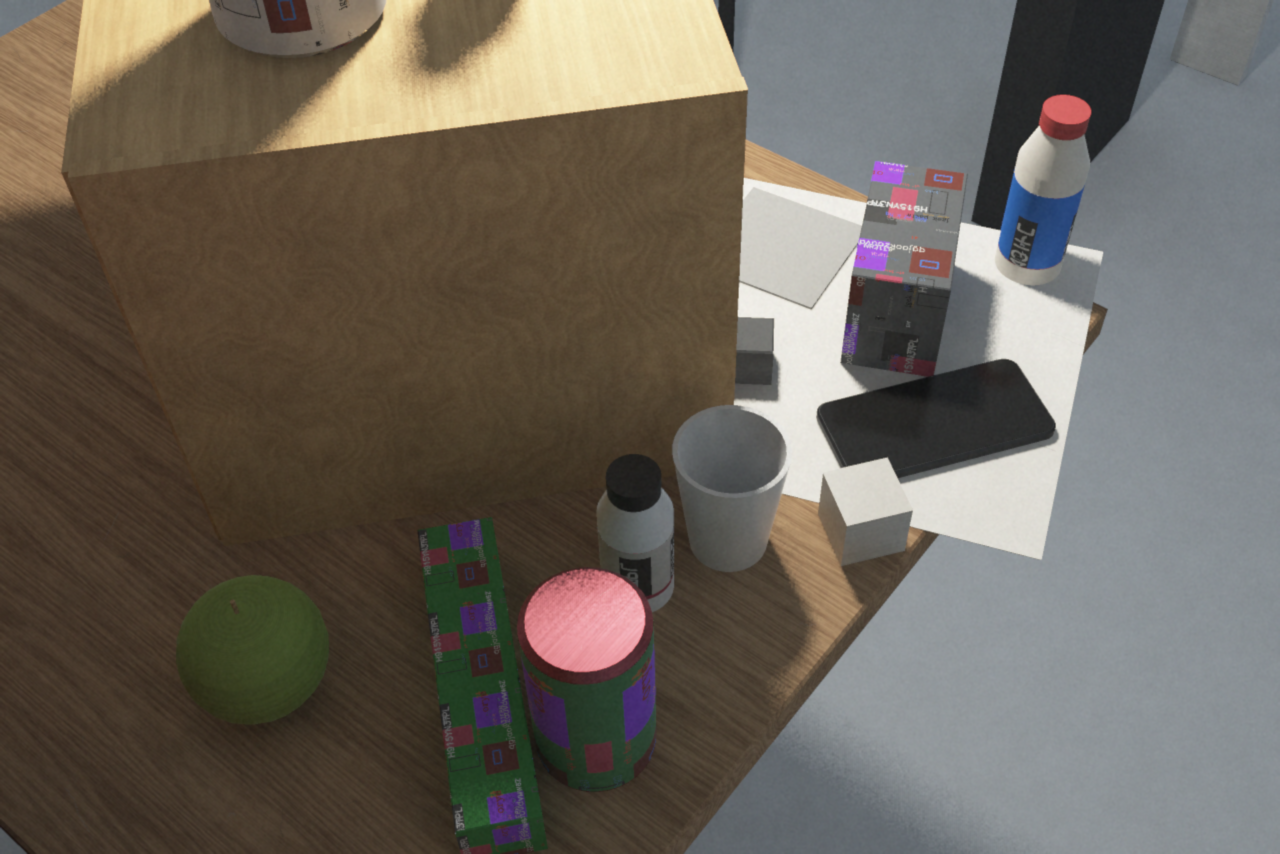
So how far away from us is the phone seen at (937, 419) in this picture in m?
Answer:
0.906
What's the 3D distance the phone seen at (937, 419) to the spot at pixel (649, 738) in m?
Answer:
0.299
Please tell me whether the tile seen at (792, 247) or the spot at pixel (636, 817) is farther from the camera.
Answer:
tile seen at (792, 247)
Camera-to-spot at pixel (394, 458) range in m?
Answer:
0.831
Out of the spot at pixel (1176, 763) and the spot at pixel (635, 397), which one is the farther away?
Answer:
spot at pixel (1176, 763)
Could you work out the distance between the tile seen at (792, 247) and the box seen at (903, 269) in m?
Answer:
0.146
